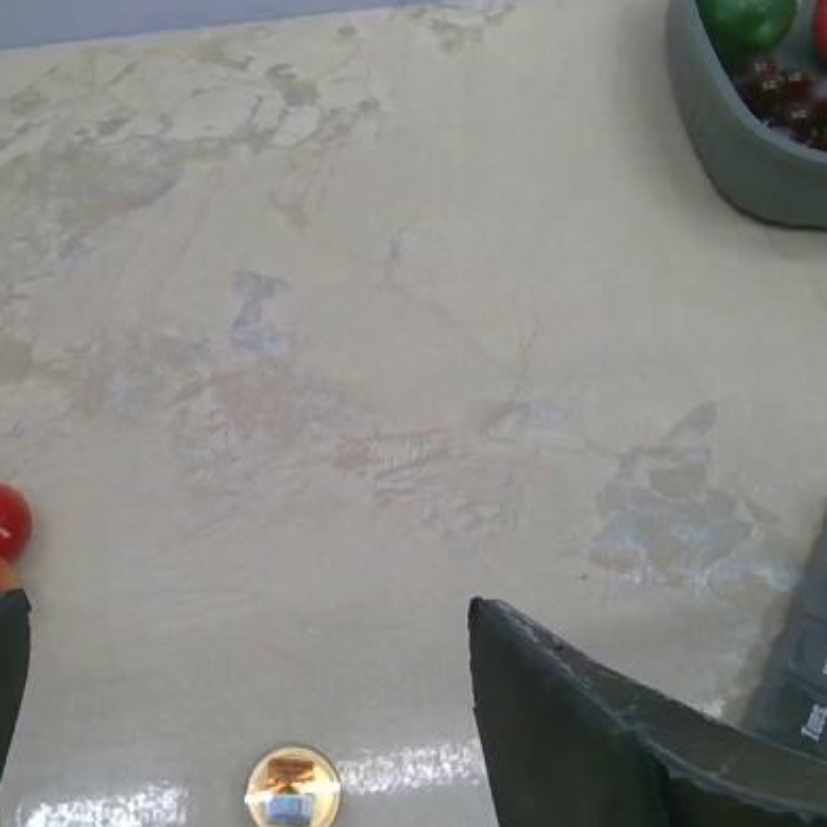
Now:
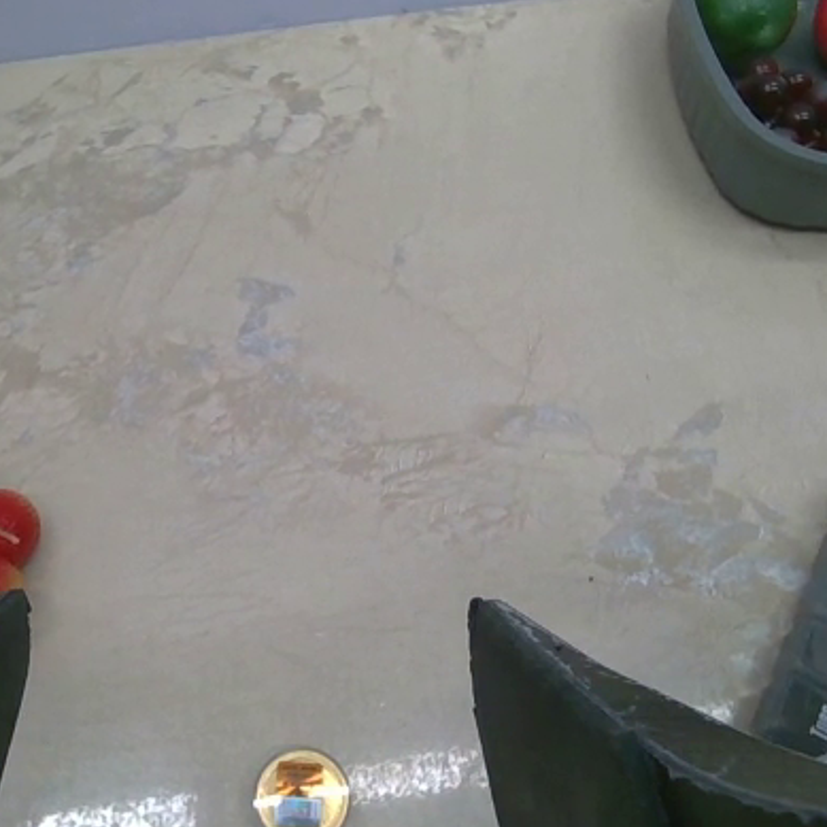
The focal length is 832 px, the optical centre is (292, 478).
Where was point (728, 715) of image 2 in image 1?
[719, 714]
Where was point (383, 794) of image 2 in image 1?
[375, 791]
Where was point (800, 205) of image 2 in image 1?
[797, 204]
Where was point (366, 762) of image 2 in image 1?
[358, 759]
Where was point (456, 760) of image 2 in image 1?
[447, 757]
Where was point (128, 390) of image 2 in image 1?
[121, 382]
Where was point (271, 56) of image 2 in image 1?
[267, 47]
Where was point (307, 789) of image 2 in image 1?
[298, 786]
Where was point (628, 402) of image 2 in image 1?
[623, 400]
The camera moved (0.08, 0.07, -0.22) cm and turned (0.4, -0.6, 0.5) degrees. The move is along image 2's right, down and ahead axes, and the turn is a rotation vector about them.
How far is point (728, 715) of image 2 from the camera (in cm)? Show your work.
Same point in image 1: (719, 714)
Lens distortion: small
With the camera's turn undone = (719, 714) rotated by (-0.4, 0.6, -0.5) degrees = (733, 718)
Disparity in x = 733 - 728 = 5 px, too small to triangulate
Estimated depth: about 35.0 cm
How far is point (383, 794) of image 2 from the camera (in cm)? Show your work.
Same point in image 1: (375, 791)
Lens distortion: small
With the camera's turn undone = (375, 791) rotated by (-0.4, 0.6, -0.5) degrees = (387, 797)
Disparity in x = 387 - 383 = 4 px, too small to triangulate
Estimated depth: about 33.9 cm
